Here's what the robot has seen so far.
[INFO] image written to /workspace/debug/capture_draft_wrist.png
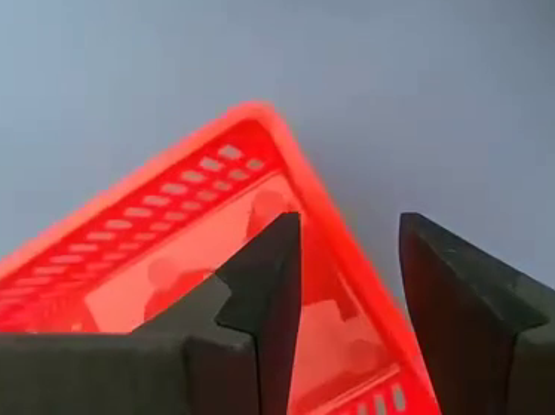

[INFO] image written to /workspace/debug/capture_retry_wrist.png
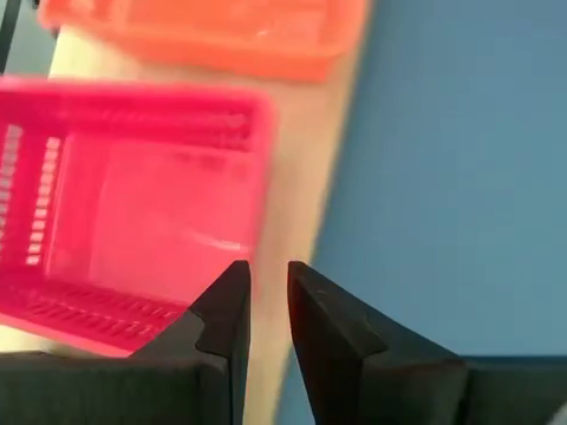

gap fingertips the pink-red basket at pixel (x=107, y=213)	0.148 m.
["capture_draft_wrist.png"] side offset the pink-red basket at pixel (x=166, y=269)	Left 0.062 m.
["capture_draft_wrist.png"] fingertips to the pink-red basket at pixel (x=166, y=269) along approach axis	0.061 m.
